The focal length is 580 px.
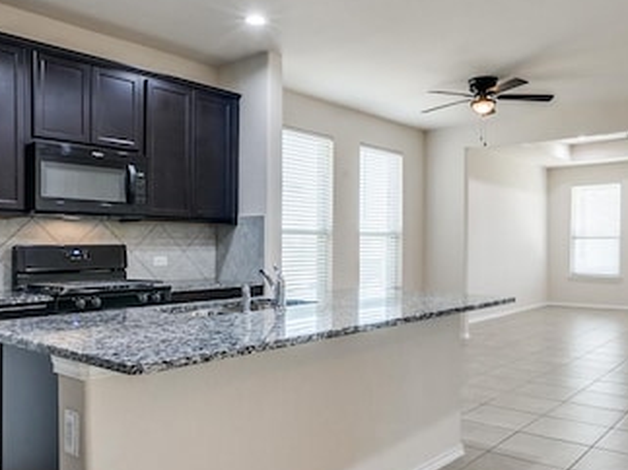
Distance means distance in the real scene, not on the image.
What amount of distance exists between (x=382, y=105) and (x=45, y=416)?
209 inches

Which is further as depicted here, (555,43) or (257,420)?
(555,43)

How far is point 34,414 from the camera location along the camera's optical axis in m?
2.03

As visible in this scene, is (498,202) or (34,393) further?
(498,202)

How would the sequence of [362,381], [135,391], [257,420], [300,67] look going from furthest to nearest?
1. [300,67]
2. [362,381]
3. [257,420]
4. [135,391]

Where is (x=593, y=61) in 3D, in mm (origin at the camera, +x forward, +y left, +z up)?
(4824, -2379, 1476)

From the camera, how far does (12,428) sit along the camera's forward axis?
7.16 ft

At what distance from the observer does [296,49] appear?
4782 mm

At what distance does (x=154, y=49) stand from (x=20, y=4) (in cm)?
108

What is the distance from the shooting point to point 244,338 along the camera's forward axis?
1848 mm

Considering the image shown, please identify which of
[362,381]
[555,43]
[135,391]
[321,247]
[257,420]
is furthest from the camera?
[321,247]

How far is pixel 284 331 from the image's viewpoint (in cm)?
202

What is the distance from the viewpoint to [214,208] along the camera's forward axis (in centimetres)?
488

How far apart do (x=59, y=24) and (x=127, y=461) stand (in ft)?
11.5

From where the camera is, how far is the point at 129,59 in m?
4.67

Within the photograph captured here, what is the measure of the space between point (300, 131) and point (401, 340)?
365cm

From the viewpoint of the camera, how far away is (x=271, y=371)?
225cm

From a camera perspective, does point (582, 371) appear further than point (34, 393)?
Yes

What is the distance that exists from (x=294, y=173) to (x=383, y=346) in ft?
11.6

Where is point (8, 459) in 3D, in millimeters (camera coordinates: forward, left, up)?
(2210, 1111, -821)

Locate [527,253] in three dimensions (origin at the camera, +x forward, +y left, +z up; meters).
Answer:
(9.96, -3.72, -0.32)

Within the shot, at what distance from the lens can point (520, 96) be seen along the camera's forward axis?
514 centimetres

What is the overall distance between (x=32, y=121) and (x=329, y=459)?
281cm
